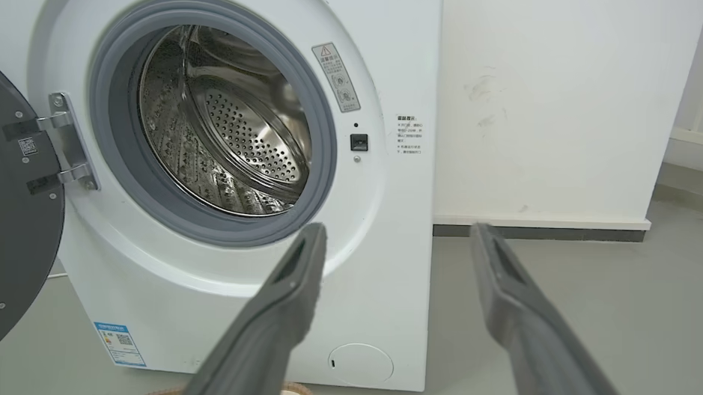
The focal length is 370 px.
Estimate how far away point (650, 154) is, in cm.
100.7
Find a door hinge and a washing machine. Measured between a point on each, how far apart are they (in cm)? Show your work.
Door hinge: pixel (60, 126), depth ≈ 48.8 cm
Washing machine: pixel (176, 94), depth ≈ 80.2 cm
Offset in the image plane ≈ 14.3 cm
Depth offset = 80.2 - 48.8 = 31.4 cm
Total distance = sqrt(offset in the image plane^2 + depth offset^2) = sqrt(14.3^2 + 31.4^2) = 34.5 cm
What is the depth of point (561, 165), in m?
1.042
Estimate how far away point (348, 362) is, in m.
0.638
